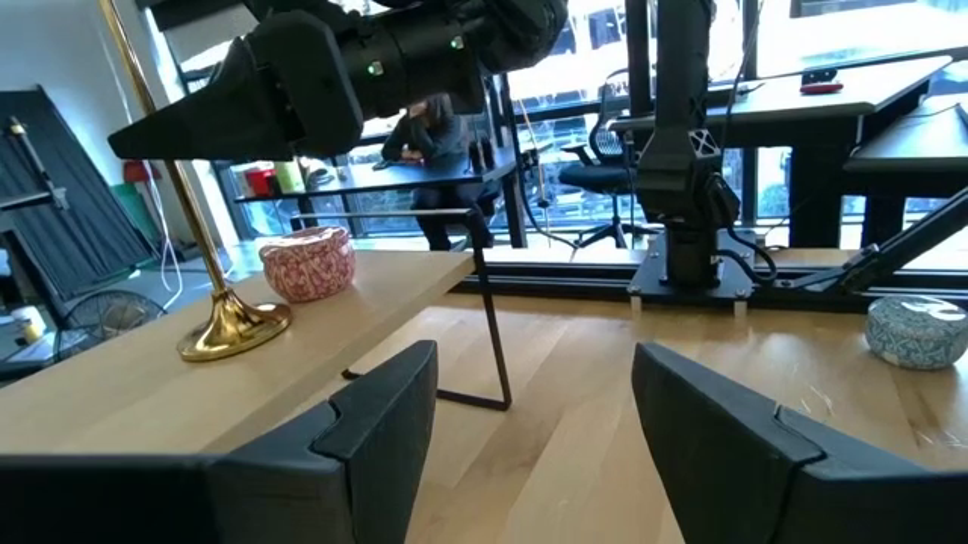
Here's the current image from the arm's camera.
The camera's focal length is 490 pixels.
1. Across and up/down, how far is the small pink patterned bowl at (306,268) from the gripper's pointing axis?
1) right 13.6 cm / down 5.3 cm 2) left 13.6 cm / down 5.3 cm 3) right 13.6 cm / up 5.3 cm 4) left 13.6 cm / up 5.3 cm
2) left 13.6 cm / down 5.3 cm
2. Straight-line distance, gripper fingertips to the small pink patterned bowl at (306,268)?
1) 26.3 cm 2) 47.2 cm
1) 26.3 cm
